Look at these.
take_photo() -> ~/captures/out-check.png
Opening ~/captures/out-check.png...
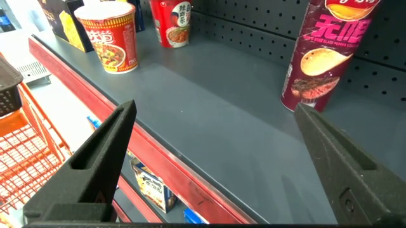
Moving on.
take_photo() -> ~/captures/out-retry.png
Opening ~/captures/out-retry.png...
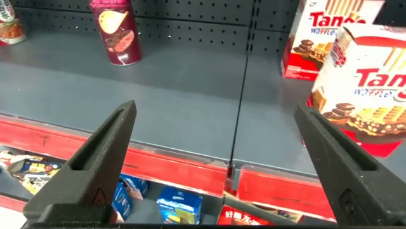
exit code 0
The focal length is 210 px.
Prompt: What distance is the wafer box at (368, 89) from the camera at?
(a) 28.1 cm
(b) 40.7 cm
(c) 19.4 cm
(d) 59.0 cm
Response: (c) 19.4 cm

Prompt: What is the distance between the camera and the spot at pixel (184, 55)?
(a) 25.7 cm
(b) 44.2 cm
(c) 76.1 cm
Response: (b) 44.2 cm

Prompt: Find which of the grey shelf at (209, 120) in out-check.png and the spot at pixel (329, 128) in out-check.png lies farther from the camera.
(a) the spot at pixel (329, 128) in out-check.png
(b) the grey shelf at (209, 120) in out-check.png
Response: (b) the grey shelf at (209, 120) in out-check.png

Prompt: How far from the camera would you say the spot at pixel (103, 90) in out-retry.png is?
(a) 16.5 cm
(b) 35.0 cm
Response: (b) 35.0 cm

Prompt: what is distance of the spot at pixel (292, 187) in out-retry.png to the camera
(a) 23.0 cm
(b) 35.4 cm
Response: (a) 23.0 cm

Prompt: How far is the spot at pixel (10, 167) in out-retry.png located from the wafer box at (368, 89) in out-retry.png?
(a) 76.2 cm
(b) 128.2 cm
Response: (a) 76.2 cm

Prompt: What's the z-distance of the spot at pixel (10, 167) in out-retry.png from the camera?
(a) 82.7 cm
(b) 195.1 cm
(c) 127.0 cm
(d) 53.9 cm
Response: (d) 53.9 cm

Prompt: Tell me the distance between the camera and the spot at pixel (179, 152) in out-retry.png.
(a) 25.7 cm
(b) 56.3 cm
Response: (a) 25.7 cm

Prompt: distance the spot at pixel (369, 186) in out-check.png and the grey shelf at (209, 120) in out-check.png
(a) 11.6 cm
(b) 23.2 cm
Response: (b) 23.2 cm

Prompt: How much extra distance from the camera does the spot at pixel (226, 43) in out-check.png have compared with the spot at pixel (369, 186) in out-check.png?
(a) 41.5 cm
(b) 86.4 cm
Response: (a) 41.5 cm

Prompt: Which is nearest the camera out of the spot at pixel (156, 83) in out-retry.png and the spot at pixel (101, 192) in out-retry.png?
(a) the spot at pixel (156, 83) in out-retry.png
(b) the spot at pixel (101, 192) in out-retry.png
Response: (b) the spot at pixel (101, 192) in out-retry.png

